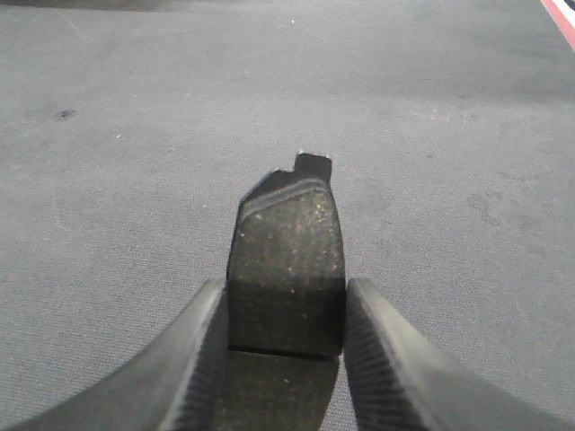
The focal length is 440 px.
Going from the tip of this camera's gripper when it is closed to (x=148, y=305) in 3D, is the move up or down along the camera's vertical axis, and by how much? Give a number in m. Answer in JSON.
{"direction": "down", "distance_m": 0.057}

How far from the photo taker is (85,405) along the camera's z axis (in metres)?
0.06

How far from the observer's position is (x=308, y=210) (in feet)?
0.41

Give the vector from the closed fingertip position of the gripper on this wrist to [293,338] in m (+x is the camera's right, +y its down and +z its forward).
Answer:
(0.001, 0.008, 0.002)

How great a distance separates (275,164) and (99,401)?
1.465ft

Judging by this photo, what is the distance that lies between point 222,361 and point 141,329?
27.3cm

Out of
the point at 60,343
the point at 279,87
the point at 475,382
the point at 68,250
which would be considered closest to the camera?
the point at 475,382

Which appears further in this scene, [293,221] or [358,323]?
[293,221]

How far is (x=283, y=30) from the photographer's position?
794 millimetres

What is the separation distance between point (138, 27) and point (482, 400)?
889 mm

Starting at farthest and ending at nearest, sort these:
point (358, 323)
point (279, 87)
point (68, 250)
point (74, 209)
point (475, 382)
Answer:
point (279, 87)
point (74, 209)
point (68, 250)
point (358, 323)
point (475, 382)

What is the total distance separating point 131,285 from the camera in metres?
0.39

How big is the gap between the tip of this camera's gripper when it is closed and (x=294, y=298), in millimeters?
4

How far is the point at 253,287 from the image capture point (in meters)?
0.12

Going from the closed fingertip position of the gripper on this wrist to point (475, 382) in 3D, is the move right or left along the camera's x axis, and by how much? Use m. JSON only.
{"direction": "right", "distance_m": 0.030}

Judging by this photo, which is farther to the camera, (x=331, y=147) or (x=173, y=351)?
(x=331, y=147)

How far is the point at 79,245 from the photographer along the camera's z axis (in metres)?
0.42

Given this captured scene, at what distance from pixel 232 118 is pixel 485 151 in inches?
12.28

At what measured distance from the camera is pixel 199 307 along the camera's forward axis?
0.10 m

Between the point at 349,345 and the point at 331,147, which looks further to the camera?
the point at 331,147

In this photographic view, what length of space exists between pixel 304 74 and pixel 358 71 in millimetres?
81

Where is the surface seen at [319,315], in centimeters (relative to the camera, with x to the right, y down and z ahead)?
(0.9, 3.1, 12.2)

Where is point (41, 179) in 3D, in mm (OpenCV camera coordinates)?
(-273, -25, 497)

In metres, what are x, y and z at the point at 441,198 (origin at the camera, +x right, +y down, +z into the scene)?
(0.158, -0.002, 0.458)

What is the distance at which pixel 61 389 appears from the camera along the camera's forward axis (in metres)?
0.32

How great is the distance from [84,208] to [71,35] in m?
0.50

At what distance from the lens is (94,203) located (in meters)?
0.47
